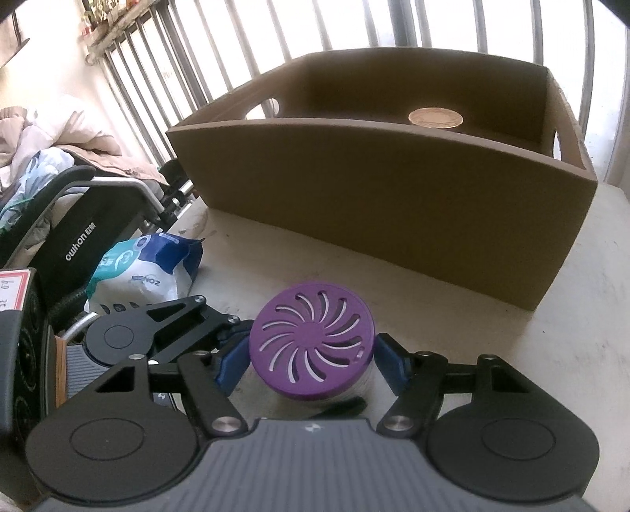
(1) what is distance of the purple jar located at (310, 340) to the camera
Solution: It's about 11.9 cm away.
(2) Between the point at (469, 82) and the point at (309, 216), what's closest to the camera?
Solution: The point at (309, 216) is closer to the camera.
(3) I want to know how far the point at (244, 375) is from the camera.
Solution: About 19.9 cm.
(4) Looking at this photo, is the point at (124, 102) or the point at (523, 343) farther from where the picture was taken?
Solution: Probably the point at (124, 102).
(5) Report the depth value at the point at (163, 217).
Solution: The depth is 56.8 cm.
